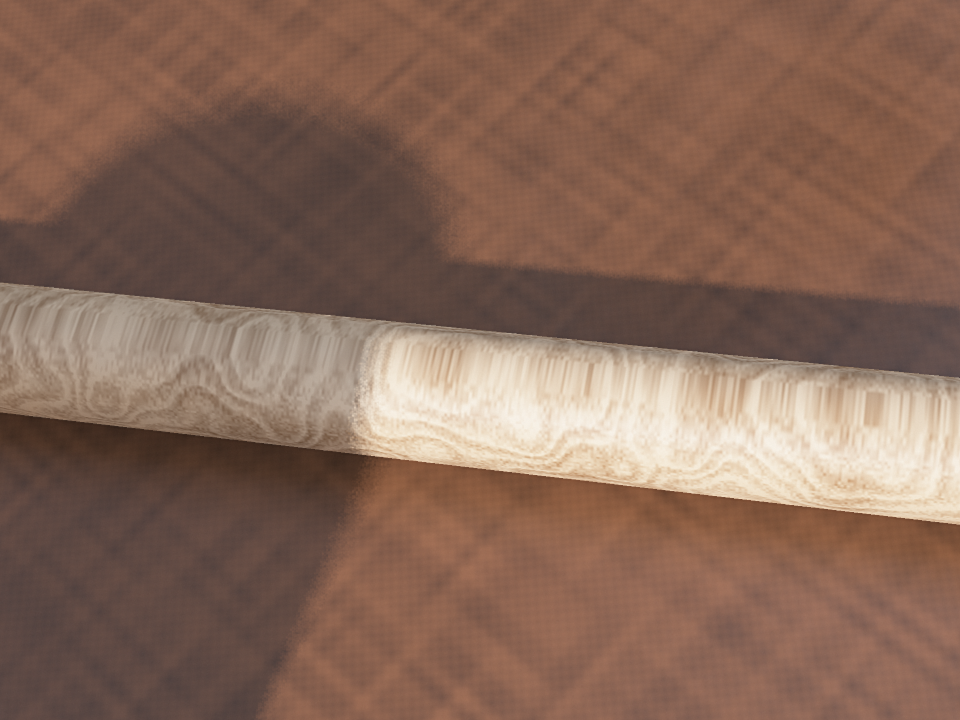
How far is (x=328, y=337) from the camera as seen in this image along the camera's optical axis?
0.293 metres

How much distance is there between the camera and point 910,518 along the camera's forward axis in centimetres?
28.0

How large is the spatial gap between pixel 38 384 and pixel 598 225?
11.3 cm

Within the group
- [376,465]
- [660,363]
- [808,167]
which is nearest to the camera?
[660,363]

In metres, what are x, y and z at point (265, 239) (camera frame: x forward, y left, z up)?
(0.337, 0.044, 0.025)

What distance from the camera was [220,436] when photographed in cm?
30.4

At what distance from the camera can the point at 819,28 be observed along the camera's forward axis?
1.135 ft

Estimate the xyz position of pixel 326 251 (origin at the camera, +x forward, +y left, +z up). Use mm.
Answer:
(333, 31, 22)

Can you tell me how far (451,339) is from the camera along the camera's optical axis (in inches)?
11.45

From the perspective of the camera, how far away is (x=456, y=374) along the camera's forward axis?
0.286 m

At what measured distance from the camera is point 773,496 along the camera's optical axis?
0.280 meters

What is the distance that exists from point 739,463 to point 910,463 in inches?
1.10

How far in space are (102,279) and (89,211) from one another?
1.8cm

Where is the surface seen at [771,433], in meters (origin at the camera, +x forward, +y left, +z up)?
(0.274, -0.049, -0.012)

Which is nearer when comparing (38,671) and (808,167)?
(38,671)

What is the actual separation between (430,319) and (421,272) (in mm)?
11

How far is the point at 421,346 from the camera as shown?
0.289 metres

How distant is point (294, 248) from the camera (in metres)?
0.335

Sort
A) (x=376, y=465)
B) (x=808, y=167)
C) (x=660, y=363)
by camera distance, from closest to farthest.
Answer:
1. (x=660, y=363)
2. (x=376, y=465)
3. (x=808, y=167)

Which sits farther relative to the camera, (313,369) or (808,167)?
(808,167)

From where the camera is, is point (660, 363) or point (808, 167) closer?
point (660, 363)

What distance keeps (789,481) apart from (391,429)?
0.070 m
